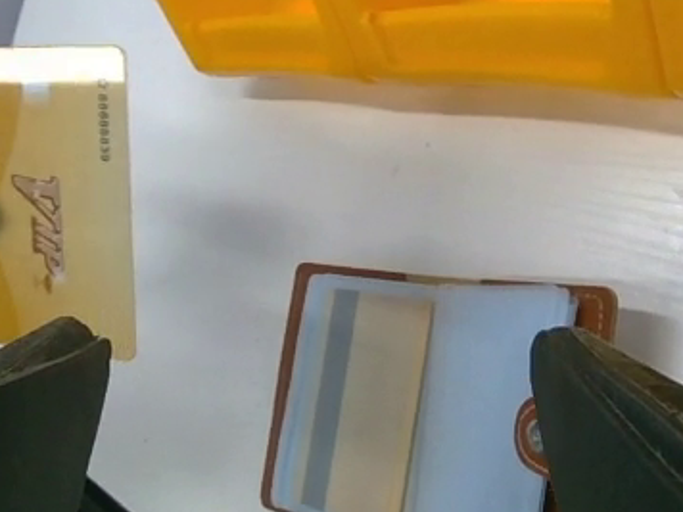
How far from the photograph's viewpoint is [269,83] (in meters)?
0.408

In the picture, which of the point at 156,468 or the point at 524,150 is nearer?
the point at 524,150

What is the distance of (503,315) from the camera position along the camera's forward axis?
0.275 metres

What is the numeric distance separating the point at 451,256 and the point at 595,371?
0.626 ft

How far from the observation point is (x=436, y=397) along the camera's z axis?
29.2cm

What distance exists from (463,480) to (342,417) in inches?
2.51

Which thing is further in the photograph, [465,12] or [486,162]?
[486,162]

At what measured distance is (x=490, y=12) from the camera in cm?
26.1

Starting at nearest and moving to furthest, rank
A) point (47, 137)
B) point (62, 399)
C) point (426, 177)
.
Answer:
point (62, 399) < point (47, 137) < point (426, 177)

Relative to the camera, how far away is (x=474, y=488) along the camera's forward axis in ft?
0.881

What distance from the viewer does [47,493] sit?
0.394 ft

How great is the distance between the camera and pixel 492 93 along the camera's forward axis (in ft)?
1.015

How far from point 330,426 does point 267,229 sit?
0.105 m

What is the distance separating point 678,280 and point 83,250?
0.568 feet

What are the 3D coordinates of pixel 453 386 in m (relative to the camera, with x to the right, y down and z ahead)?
(0.039, 0.045, 0.286)

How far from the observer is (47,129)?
227 mm

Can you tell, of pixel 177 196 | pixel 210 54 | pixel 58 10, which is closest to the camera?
pixel 210 54

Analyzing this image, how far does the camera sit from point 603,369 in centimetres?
11.8

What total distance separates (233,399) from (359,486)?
9.4 centimetres

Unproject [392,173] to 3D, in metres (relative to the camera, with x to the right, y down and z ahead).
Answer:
(0.021, -0.034, 0.338)

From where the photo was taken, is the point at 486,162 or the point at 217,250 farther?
the point at 217,250

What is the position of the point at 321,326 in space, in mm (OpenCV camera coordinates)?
(-8, 29, 341)

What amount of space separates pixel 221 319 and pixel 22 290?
166 millimetres
